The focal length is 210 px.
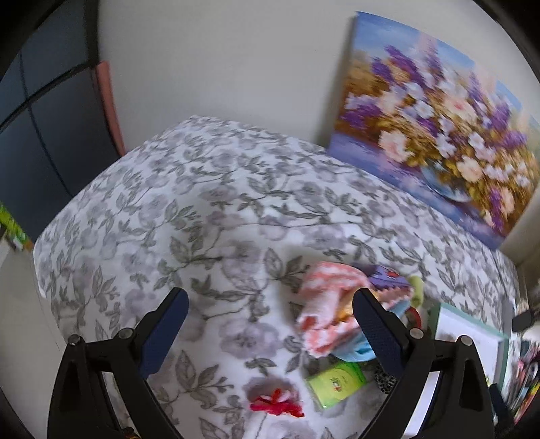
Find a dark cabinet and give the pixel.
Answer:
(40, 118)

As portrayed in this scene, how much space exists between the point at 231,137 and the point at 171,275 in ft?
1.334

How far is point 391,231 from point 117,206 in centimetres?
56.4

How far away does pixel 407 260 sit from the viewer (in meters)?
0.314

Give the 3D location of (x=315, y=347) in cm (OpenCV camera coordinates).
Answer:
(4.8, 12.0, 18.8)

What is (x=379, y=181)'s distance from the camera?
1.449 feet

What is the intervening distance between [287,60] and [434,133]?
405 mm

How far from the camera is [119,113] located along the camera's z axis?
2.996ft

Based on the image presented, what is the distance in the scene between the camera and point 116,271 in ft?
0.892

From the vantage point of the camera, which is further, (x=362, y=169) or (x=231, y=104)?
(x=231, y=104)

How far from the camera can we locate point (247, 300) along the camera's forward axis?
10.53 inches

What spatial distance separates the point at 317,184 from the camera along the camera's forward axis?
0.416 meters

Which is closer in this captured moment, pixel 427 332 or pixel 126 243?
pixel 427 332

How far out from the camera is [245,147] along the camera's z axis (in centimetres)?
49.2

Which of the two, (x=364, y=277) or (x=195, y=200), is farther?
(x=195, y=200)

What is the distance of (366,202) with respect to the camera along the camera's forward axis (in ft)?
1.293

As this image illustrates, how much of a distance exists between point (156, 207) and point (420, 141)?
582 millimetres

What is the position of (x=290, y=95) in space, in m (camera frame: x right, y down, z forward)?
(0.057, -0.373, 0.475)

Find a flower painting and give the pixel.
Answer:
[435, 118]
